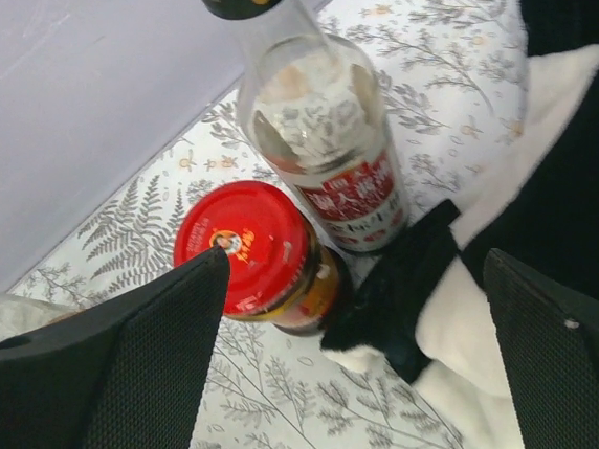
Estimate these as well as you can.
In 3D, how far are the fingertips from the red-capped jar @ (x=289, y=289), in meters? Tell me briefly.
The Euclidean distance from the gripper fingertips to the red-capped jar @ (x=289, y=289) is 0.068 m.
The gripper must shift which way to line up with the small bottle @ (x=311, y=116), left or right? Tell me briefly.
Horizontally, the small bottle @ (x=311, y=116) is offset from the gripper to the left.
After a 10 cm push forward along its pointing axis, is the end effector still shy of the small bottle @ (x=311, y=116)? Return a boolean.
false
